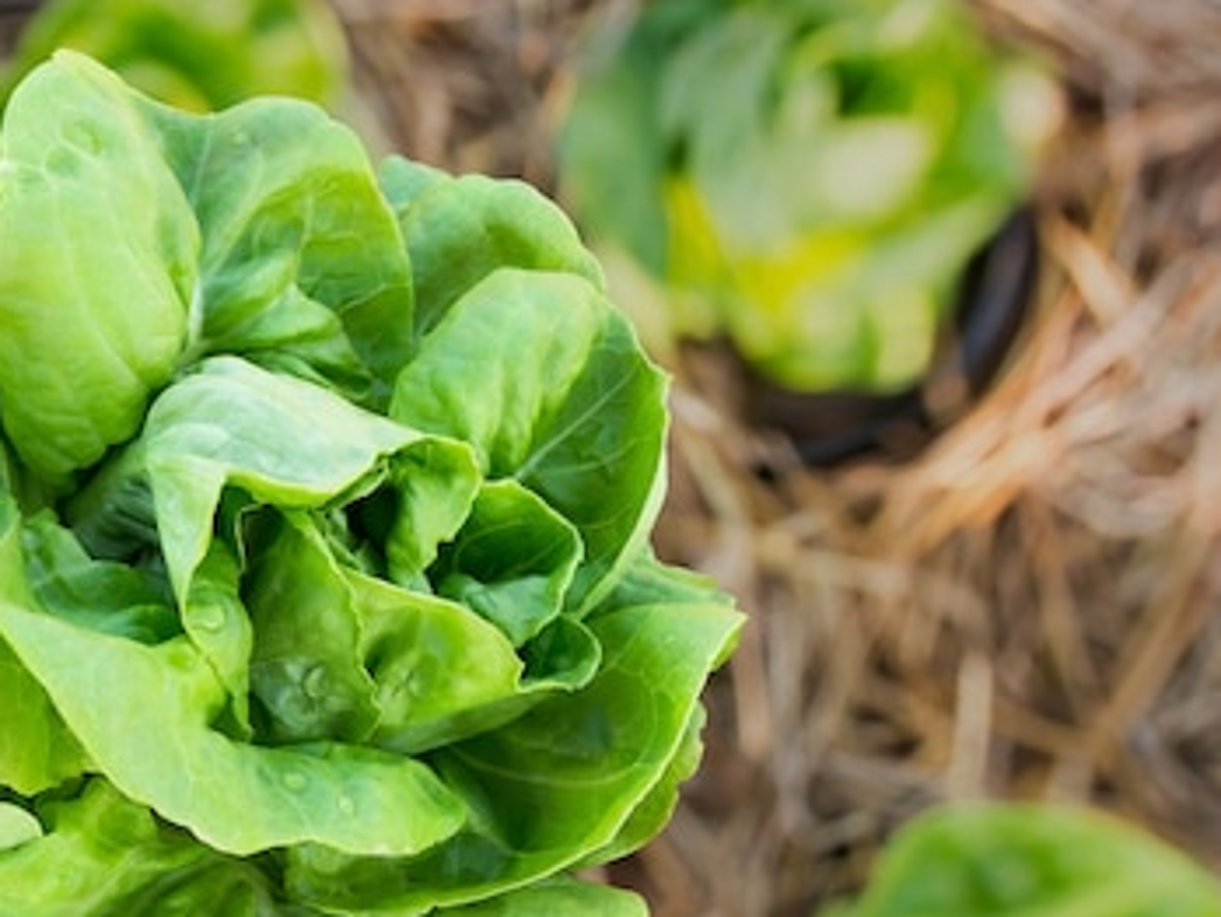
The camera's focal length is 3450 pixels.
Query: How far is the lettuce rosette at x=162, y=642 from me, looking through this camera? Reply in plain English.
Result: Close to 0.745 m.
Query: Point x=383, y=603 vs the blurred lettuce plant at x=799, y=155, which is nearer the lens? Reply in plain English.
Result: Pretty sure it's point x=383, y=603.
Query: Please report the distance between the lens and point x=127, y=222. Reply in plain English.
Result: Close to 0.745 m.
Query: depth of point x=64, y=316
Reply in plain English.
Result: Maybe 0.742 m.
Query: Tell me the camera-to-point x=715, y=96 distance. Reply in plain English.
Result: I'd estimate 1.069 m.
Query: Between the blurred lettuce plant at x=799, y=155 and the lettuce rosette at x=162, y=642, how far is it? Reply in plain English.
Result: roughly 0.399 m
